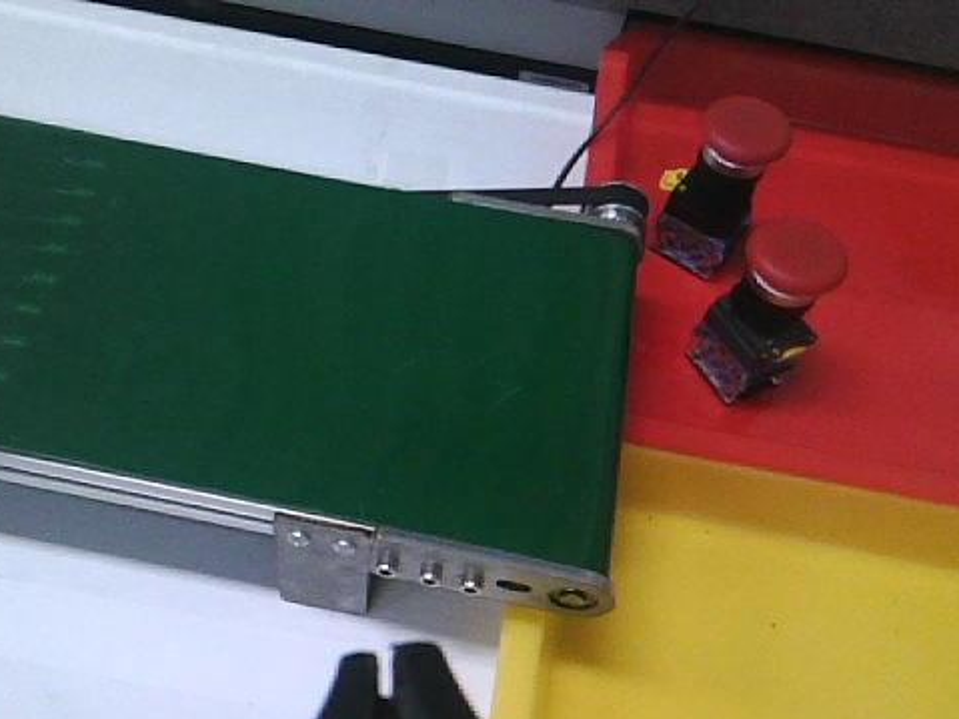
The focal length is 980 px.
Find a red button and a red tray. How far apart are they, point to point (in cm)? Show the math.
Red button: pixel (745, 131), depth ~ 41.2 cm
Red tray: pixel (905, 401), depth ~ 44.0 cm
Offset across the image ~ 13.7 cm
Depth offset = 44.0 - 41.2 = 2.8 cm
Straight-line distance = sqrt(offset across the image**2 + depth offset**2) = sqrt(13.7**2 + 2.8**2) = 14.0 cm
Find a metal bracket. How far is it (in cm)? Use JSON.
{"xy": [323, 555], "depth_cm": 33.5}
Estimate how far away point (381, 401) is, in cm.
34.4
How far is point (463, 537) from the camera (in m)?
0.32
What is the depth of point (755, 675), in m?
0.37
